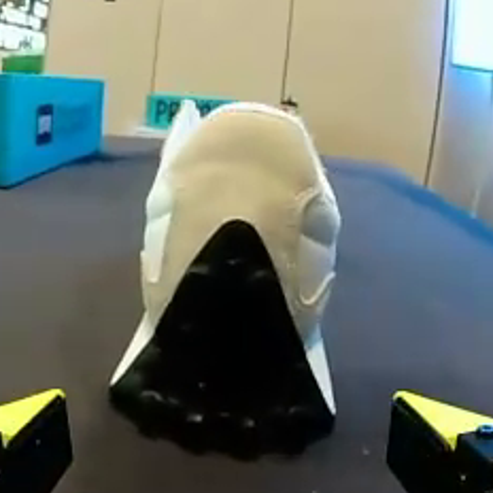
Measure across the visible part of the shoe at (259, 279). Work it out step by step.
Actual size: about 7.0 cm
Endpoints: (141, 276), (332, 281)
Apparent size = sqrt((332 - 141)^2 + (281 - 276)^2) = 191 px
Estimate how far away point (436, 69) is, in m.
2.00
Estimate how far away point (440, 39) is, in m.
1.95
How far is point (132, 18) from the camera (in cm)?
244.4
